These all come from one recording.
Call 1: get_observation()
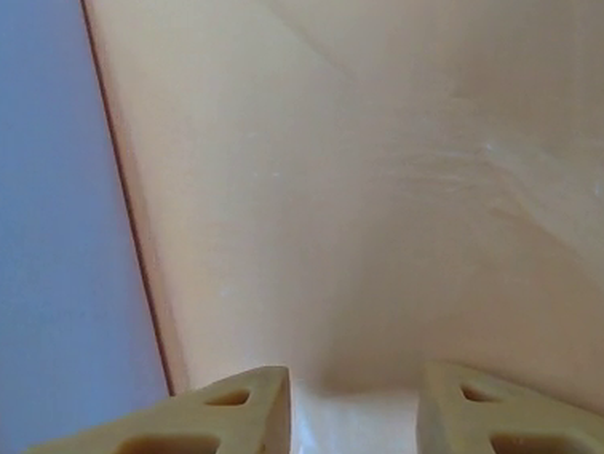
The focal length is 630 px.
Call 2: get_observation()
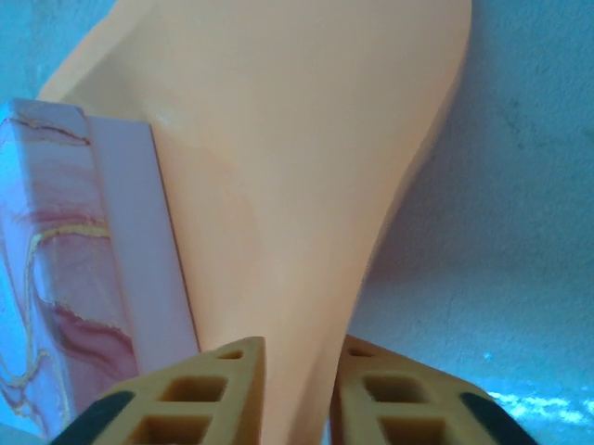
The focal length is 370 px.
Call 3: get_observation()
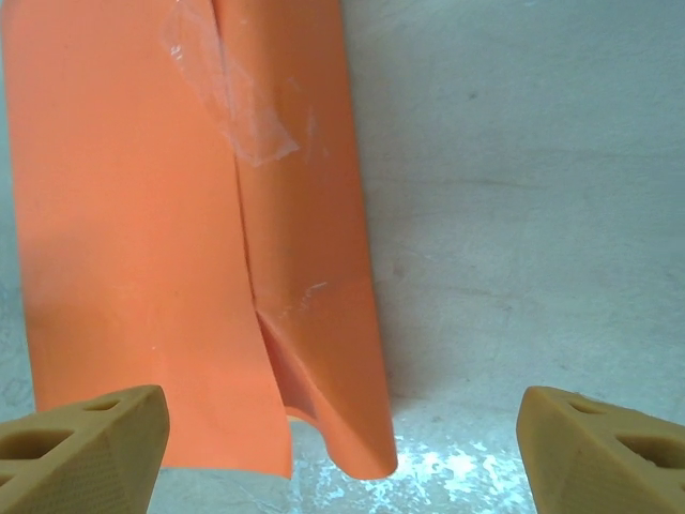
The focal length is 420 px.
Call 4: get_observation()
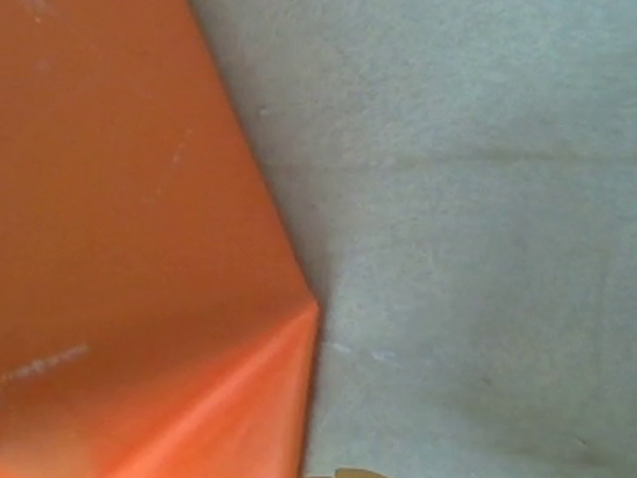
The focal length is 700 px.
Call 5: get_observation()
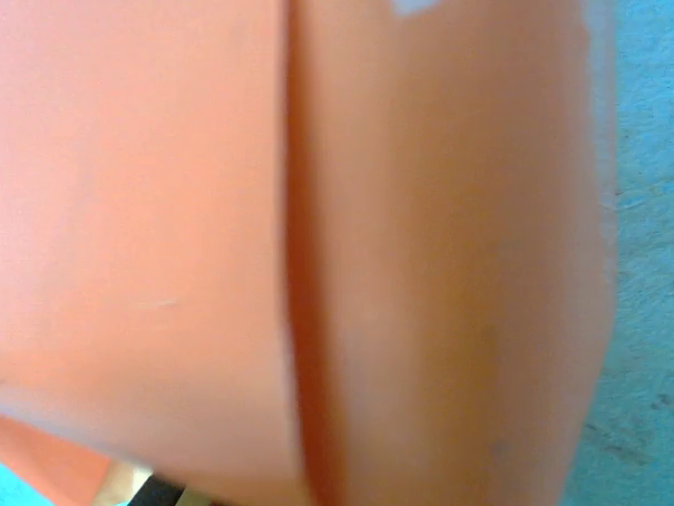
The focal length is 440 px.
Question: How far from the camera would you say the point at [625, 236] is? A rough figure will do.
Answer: 8 cm.

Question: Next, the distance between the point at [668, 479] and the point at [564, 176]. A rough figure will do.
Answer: 6 cm.

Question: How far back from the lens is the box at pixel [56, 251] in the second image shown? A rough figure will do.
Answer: 16 cm.

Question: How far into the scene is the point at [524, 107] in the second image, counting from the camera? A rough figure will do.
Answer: 11 cm.

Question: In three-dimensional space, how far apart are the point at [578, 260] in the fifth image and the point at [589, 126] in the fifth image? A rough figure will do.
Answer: 3 cm.

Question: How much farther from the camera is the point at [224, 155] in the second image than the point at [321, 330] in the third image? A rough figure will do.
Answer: 4 cm.

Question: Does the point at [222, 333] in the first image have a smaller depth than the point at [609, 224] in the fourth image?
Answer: No.

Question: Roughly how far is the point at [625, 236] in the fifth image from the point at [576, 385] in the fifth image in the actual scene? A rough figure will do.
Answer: 3 cm.

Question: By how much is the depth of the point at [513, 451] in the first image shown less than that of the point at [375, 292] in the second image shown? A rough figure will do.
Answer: 7 cm.

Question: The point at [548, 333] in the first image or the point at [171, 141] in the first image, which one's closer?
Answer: The point at [548, 333] in the first image.

